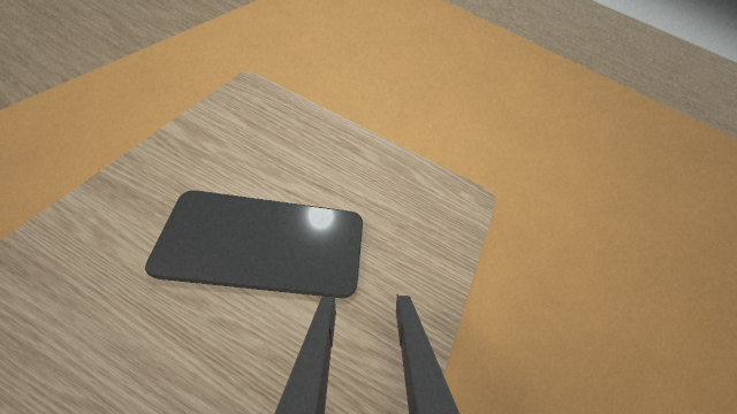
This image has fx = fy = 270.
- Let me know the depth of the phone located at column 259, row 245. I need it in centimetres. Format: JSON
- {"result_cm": 21}
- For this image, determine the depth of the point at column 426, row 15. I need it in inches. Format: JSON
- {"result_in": 18}
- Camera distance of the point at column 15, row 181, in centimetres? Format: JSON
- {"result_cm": 21}
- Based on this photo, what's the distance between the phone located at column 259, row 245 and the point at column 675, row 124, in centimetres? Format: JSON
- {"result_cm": 60}
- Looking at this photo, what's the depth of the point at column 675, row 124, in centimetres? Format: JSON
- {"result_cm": 40}
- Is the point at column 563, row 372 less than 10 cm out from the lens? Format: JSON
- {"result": false}
